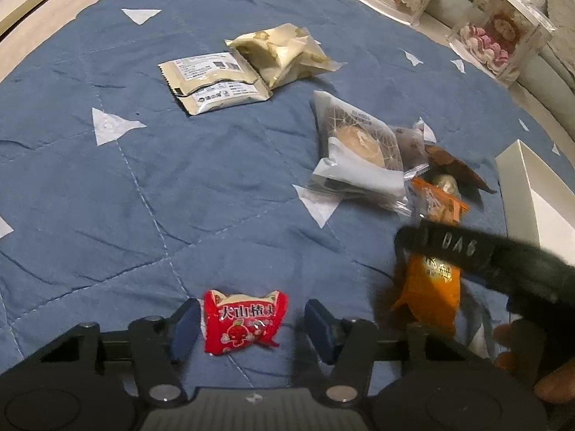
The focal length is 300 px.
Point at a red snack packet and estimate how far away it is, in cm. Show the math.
Pixel: (243, 322)
Edges: (245, 347), (246, 294)
Span in the image = √((246 - 245)² + (347 - 294)²) = 53 px
Physical span ≈ 2.8 cm
Depth = focal length · physical span / span in the image = 300 · 2.8 / 53 = 15.8 cm
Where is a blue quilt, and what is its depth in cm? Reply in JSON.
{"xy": [93, 183], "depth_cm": 16.3}
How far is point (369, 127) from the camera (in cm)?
22.4
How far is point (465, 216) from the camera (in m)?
0.250
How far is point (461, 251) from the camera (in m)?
0.132
